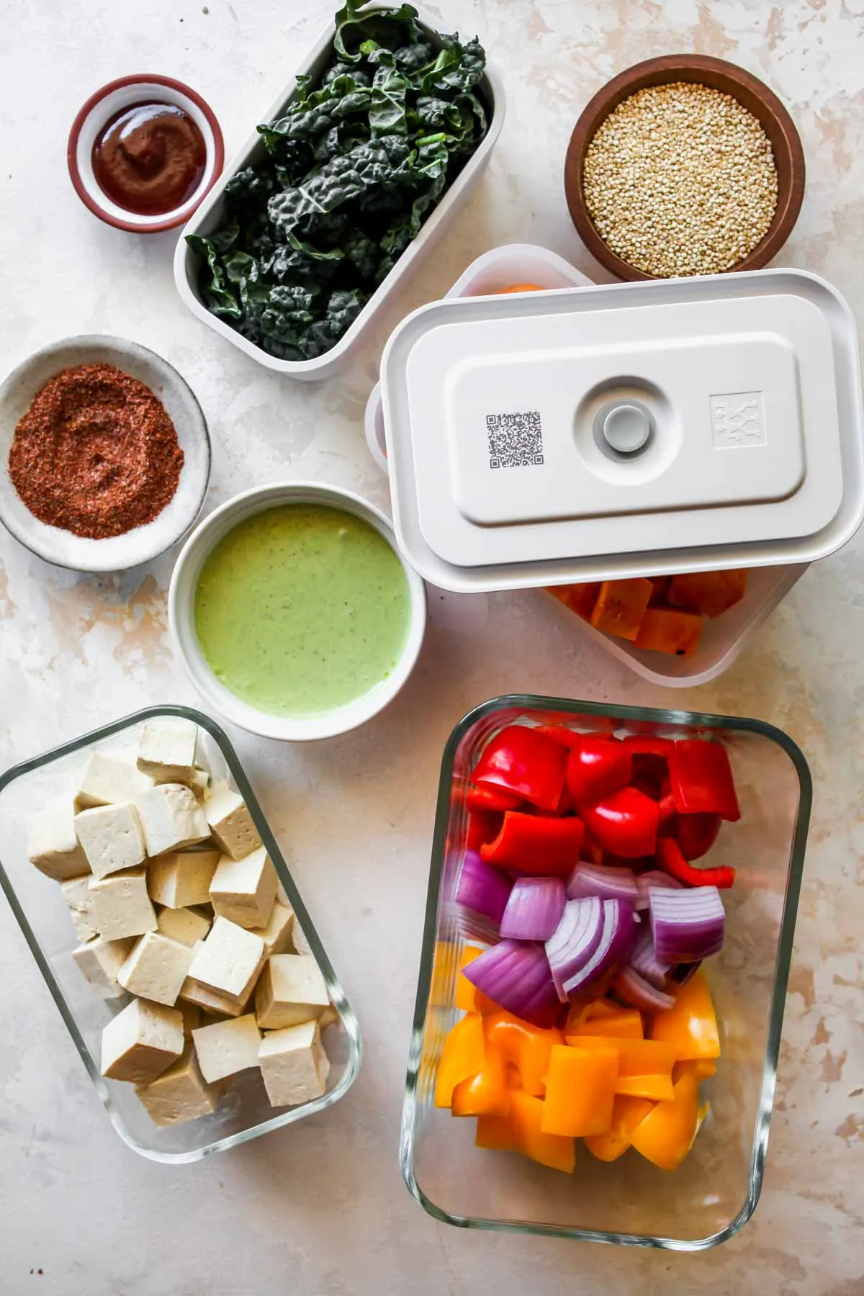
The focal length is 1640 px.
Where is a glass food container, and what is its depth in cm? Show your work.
Location: (731, 978)
Edges: (560, 1235), (700, 714)
Size in pixels = sqrt((700 - 560)^2 + (1235 - 714)^2) = 539 px
True size ≈ 22.1 cm
Distance from the camera = focal length * true size / size in pixels = 1640 * 22.1 / 539 = 67.2 cm
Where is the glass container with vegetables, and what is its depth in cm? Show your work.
Location: (604, 972)
Edges: (573, 1237), (635, 708)
Size in pixels = sqrt((635 - 573)^2 + (1237 - 708)^2) = 533 px
True size ≈ 21.3 cm
Distance from the camera = focal length * true size / size in pixels = 1640 * 21.3 / 533 = 65.5 cm
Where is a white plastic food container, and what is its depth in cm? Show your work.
Location: (399, 268)
Edges: (212, 328), (492, 71)
Size in pixels = sqrt((492 - 212)^2 + (328 - 71)^2) = 380 px
True size ≈ 16.0 cm
Distance from the camera = focal length * true size / size in pixels = 1640 * 16.0 / 380 = 69.1 cm
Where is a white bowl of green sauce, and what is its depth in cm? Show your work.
Location: (296, 612)
Edges: (228, 500), (363, 721)
Size in pixels = sqrt((363 - 228)^2 + (721 - 500)^2) = 259 px
True size ≈ 11.3 cm
Distance from the camera = focal length * true size / size in pixels = 1640 * 11.3 / 259 = 71.6 cm
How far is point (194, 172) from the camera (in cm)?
71.9
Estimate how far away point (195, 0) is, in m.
0.74
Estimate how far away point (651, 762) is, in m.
0.67
